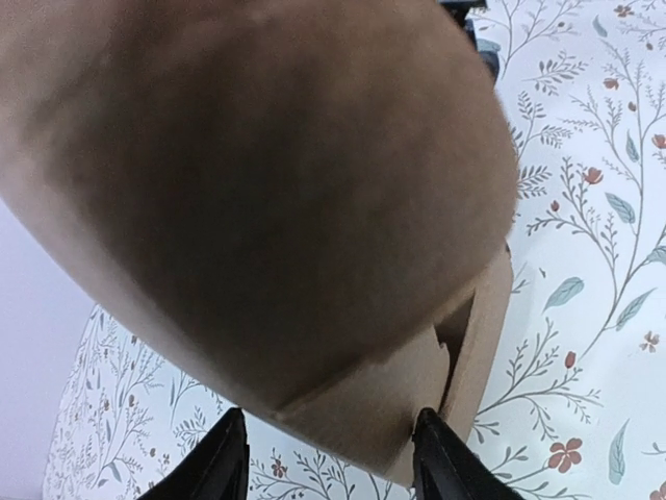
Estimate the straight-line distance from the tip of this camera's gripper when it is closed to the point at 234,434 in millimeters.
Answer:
28

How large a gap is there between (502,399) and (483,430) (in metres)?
0.019

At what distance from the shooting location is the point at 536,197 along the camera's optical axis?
18.6cm

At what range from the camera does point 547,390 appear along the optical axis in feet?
0.474

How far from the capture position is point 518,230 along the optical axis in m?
0.185

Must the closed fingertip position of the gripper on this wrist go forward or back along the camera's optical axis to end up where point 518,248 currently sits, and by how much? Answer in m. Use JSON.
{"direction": "forward", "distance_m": 0.089}

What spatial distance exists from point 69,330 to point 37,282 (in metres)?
0.097

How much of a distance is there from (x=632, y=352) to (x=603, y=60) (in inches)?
7.98

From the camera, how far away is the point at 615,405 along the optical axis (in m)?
0.121

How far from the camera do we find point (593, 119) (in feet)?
0.581

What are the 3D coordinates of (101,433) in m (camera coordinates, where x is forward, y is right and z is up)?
(0.348, -0.294, -0.243)

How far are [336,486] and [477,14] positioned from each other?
400mm

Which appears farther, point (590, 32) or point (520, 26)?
point (520, 26)

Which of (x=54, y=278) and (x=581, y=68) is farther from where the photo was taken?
(x=54, y=278)

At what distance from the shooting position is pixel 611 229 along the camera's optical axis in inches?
6.01

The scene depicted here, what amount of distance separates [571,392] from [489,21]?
0.301 m

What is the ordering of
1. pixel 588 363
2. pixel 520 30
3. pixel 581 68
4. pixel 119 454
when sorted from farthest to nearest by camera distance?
pixel 119 454 → pixel 520 30 → pixel 581 68 → pixel 588 363

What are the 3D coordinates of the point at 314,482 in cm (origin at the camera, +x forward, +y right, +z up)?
(19.0, -1.0, -15.0)

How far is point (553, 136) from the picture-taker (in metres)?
0.191

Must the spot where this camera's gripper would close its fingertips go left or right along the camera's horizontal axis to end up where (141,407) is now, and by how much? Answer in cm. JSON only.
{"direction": "left", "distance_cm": 20.2}

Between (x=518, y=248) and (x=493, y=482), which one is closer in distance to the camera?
(x=493, y=482)

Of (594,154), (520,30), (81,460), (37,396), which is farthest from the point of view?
(37,396)

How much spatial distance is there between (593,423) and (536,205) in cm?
12.4

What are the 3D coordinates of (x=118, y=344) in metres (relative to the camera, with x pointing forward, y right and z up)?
(0.391, -0.273, -0.128)

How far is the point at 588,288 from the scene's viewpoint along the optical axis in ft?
0.495

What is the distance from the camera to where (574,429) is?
12.8 cm

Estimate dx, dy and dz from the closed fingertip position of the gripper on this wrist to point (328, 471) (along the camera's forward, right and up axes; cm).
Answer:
(9.7, -0.1, -8.7)
